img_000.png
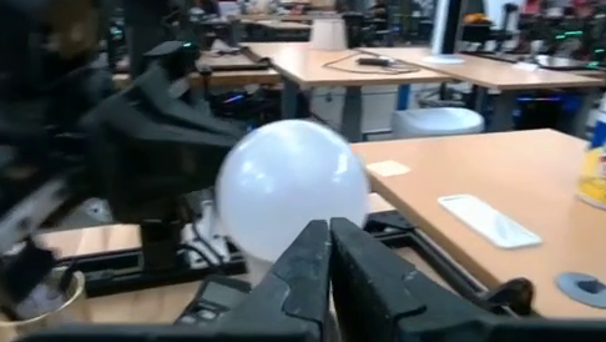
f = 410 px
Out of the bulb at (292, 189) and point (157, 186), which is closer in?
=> the bulb at (292, 189)
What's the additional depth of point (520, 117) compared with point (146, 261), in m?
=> 2.20 metres
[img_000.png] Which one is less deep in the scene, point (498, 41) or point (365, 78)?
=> point (365, 78)
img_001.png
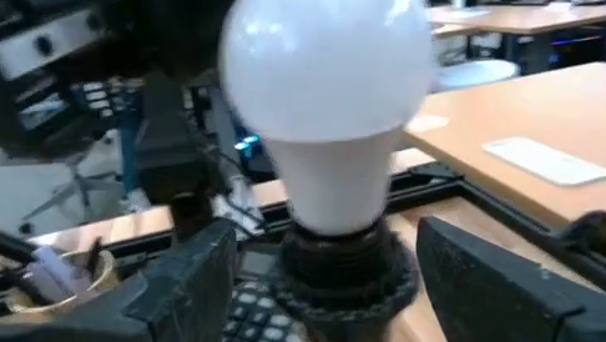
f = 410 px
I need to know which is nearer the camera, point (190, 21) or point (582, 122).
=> point (190, 21)
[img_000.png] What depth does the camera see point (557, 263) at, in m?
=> 0.60 metres
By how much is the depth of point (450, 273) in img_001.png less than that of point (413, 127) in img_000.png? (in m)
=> 1.78 metres
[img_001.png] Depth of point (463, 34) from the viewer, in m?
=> 2.08 metres
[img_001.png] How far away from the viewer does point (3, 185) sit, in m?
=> 2.75 metres
